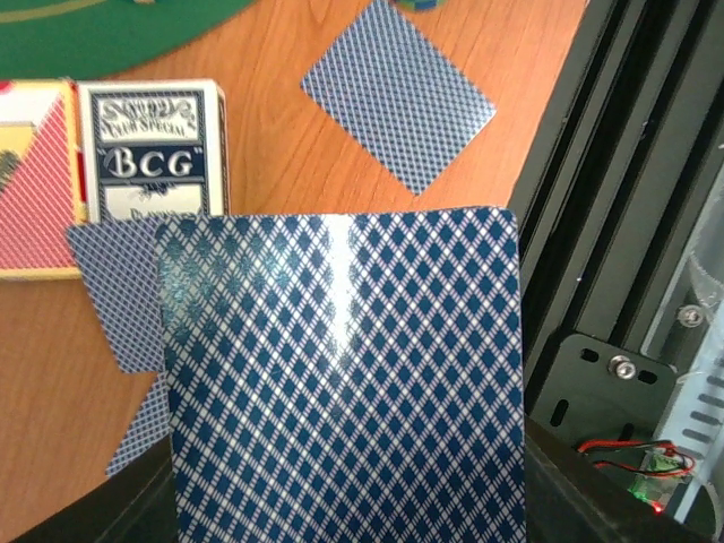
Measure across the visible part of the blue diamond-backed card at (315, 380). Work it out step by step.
True size ≈ 5.6 cm
Edge pixels: (166, 385), (521, 374)
Size in pixels = sqrt((521 - 166)^2 + (385 - 374)^2) = 355 px
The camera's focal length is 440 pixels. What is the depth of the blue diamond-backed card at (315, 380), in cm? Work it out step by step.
Depth = focal length * true size / size in pixels = 440 * 5.6 / 355 = 6.9 cm
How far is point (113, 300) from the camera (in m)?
0.22
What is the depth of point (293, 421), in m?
0.07
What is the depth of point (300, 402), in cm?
6.9
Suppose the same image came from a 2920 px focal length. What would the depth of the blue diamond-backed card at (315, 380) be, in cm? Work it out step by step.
Depth = focal length * true size / size in pixels = 2920 * 5.6 / 355 = 46.1 cm
